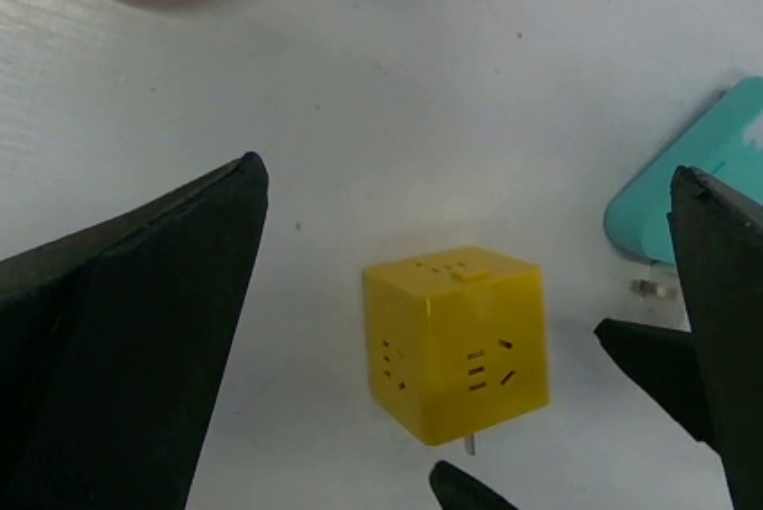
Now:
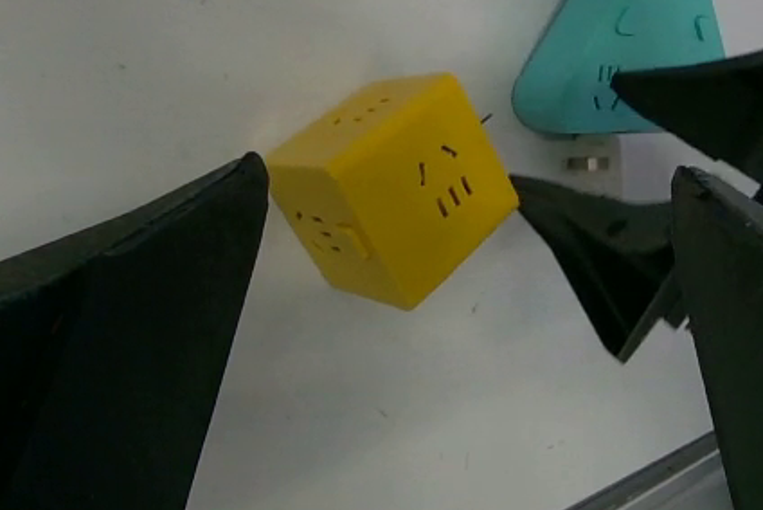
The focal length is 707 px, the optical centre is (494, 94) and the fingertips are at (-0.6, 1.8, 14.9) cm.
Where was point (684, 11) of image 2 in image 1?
out of view
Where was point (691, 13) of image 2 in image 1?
out of view
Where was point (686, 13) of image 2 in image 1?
out of view
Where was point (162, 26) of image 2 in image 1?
[352, 84]
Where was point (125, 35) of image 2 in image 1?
[325, 85]
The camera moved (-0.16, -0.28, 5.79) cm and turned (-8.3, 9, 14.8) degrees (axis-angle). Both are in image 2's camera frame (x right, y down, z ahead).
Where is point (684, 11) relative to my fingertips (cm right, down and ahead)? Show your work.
Same point in image 1: out of view, so can't triangulate
Estimated depth ~ 37.0 cm
Right of the camera = (x - centre x) * depth / focal length = (684 - 494) * 37.0 / 707 = 9.9 cm
Down from the camera = (y - centre y) * depth / focal length = (11 - 94) * 37.0 / 707 = -4.3 cm
Offset = (right, down, depth) - fingertips = (9.9, -4.3, 37.0) - (-0.6, 1.8, 14.9) = (10.5, -6.1, 22.1) cm
Between the fingers? no
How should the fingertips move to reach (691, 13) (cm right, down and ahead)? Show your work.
Same point in image 1: out of view, so can't triangulate
Estimated depth ~ 37.4 cm
Right of the camera = (x - centre x) * depth / focal length = (691 - 494) * 37.4 / 707 = 10.4 cm
Down from the camera = (y - centre y) * depth / focal length = (13 - 94) * 37.4 / 707 = -4.3 cm
Offset = (right, down, depth) - fingertips = (10.4, -4.3, 37.4) - (-0.6, 1.8, 14.9) = (11.0, -6.1, 22.5) cm
Between the fingers? no
